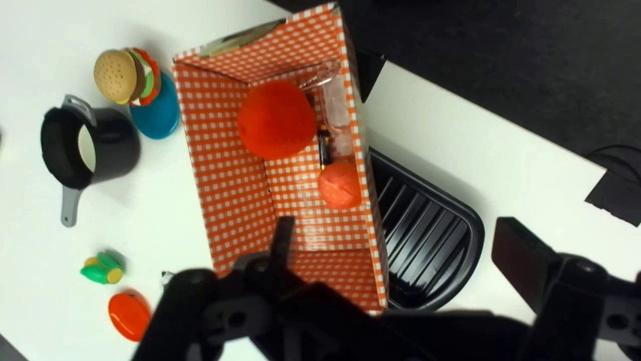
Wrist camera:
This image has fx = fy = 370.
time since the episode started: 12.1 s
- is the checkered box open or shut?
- open
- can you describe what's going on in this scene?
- a gripper is over a white table with an orange and white checkered box holding a couple of round orange-red items and some other bits. a black ridged tray sits beside the box, and a toy burger, a blue dish, a small black pot and a few other colorful items are on the other side. the area beyond the table is dark.
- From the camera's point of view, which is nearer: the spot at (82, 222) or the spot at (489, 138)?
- The spot at (489, 138).
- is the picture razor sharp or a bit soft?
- a bit soft
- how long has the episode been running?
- it's been running for 12.1 seconds.
